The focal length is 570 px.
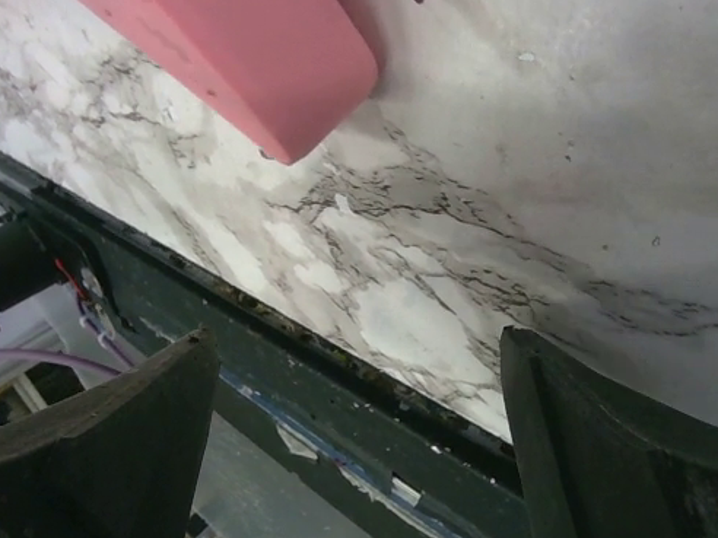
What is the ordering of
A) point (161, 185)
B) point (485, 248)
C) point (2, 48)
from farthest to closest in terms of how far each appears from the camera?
point (2, 48) > point (161, 185) > point (485, 248)

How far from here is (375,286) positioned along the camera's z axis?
7.61 inches

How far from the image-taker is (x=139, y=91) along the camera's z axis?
240 mm

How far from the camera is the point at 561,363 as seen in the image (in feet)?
0.36

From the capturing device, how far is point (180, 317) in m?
0.37

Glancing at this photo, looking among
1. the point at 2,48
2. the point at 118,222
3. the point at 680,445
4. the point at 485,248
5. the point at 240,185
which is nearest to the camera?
the point at 680,445

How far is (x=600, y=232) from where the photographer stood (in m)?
0.12

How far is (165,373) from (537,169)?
88mm

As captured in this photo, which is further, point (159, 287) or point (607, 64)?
point (159, 287)

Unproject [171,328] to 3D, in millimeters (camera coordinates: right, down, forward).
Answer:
(-126, 40, 392)

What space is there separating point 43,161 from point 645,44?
0.41 metres

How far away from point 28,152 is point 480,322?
0.38m

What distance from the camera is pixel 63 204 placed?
44.2 cm

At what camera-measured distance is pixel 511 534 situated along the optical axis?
8.77 inches

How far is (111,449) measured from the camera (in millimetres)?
92

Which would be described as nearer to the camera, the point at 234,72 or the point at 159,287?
the point at 234,72

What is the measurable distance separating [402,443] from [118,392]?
168mm

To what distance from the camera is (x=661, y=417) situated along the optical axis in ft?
0.27

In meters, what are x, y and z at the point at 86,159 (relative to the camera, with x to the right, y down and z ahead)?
(-0.156, -0.063, 0.333)

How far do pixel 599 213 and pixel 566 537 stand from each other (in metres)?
0.06

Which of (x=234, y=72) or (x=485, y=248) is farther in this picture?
(x=485, y=248)

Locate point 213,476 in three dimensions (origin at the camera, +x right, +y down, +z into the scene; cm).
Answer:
(-14.5, 20.8, 57.9)
